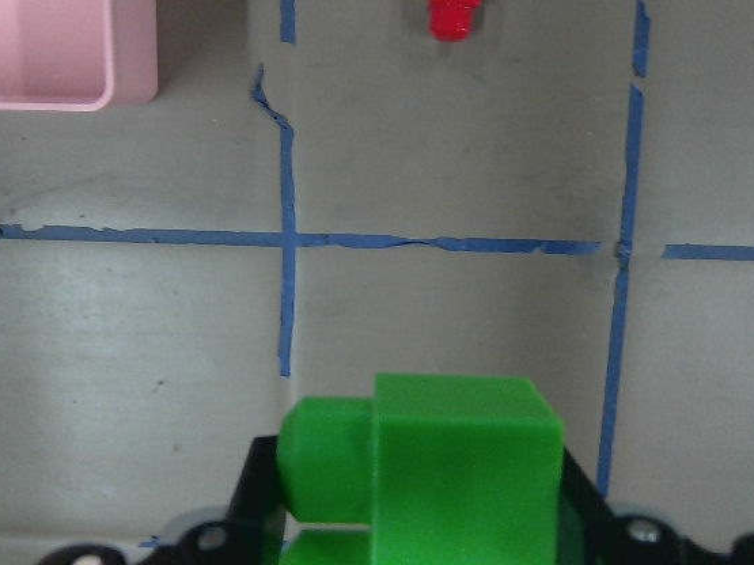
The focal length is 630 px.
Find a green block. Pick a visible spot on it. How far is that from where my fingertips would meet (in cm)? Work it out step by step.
Where the fingertips would meet: pixel (405, 466), depth ≈ 16.0 cm
Green block: pixel (447, 463), depth ≈ 12.7 cm
Forward = object depth - fingertip depth = 12.7 - 16.0 = -3.3 cm
Right of the fingertips ≈ 0.6 cm
Down from the fingertips ≈ -1.2 cm
Straight-line distance = sqrt(forward^2 + right^2 + down^2) = sqrt((-3.3)^2 + 0.6^2 + (-1.2)^2) = 3.6 cm
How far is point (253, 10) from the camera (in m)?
0.425
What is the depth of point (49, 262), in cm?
45.5
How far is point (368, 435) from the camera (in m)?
0.134
